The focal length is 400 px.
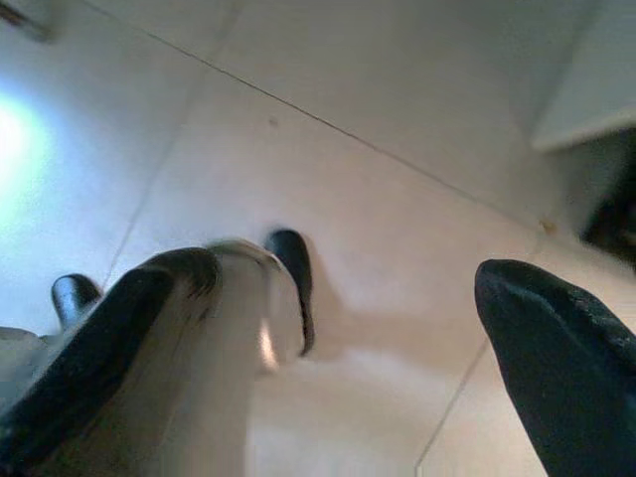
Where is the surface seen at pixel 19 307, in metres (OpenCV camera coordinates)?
(-0.481, 0.114, 0.657)

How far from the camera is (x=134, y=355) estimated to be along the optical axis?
6.2cm

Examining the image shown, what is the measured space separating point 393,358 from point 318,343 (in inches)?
4.92

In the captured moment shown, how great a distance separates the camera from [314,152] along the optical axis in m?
0.622

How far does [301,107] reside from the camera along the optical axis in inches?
24.28

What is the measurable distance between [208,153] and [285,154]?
12.0 cm

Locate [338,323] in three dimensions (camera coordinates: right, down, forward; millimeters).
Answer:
(35, 138, 649)

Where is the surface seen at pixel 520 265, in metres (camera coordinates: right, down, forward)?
(0.043, 0.006, 0.085)

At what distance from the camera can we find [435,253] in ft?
2.101

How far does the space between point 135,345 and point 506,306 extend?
0.071 metres

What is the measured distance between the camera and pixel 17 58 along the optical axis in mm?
618

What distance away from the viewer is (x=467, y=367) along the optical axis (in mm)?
662

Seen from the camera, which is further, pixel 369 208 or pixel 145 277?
pixel 369 208

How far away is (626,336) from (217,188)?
0.610 meters

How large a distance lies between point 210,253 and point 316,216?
1.733 feet

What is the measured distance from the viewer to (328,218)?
0.631 metres

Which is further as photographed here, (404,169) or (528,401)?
(404,169)

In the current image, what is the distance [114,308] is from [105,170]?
0.649 m

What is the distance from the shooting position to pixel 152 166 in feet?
2.069

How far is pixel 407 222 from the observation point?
633 millimetres

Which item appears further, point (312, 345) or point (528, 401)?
point (312, 345)
